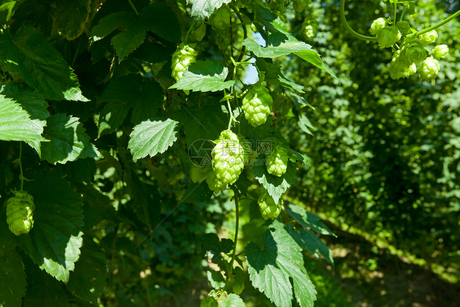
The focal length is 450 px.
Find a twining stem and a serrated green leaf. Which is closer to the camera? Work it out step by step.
Twining stem: pixel (236, 232), depth ≈ 46.8 cm
Serrated green leaf: pixel (55, 225), depth ≈ 41.4 cm
Comparison: 41.4 < 46.8
Closer: serrated green leaf
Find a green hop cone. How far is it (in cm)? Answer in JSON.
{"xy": [228, 158], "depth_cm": 35.1}
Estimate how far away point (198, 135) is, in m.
0.412
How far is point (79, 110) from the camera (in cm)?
48.8
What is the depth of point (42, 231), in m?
0.411
